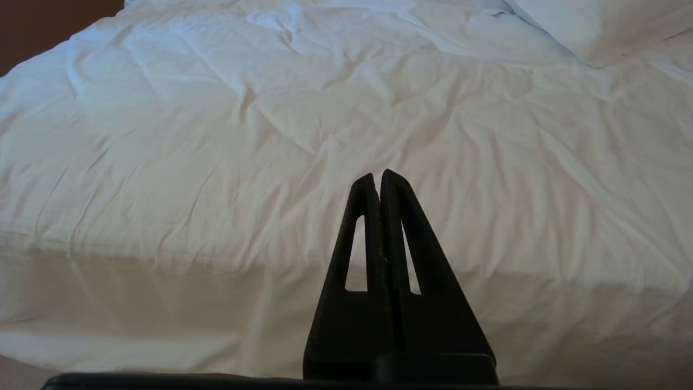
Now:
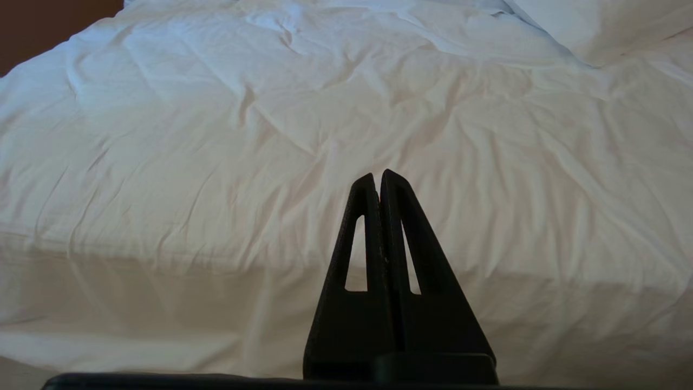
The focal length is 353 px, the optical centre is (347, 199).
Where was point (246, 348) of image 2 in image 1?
[246, 348]
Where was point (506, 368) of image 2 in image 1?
[506, 368]
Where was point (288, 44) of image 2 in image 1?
[288, 44]
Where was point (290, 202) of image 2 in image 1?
[291, 201]
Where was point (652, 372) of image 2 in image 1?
[652, 372]
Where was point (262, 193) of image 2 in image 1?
[262, 193]
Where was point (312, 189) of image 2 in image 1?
[313, 189]
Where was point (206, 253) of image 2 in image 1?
[207, 253]
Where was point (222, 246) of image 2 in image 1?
[223, 246]
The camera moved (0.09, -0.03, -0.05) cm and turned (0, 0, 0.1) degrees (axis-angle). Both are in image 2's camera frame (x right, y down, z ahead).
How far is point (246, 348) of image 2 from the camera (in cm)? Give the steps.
In image 1: (246, 348)
Lens distortion: small
Without the rotation = (246, 348) rotated by (0, 0, -0.1) degrees = (246, 348)
Disparity in x = 246 − 246 = 0 px, too small to triangulate
Depth ≈ 47.0 cm
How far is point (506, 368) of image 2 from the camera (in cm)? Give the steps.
In image 1: (506, 368)
Lens distortion: small
Without the rotation = (506, 368) rotated by (0, 0, -0.1) degrees = (506, 368)
Disparity in x = 506 − 506 = 0 px, too small to triangulate
Depth ≈ 42.1 cm
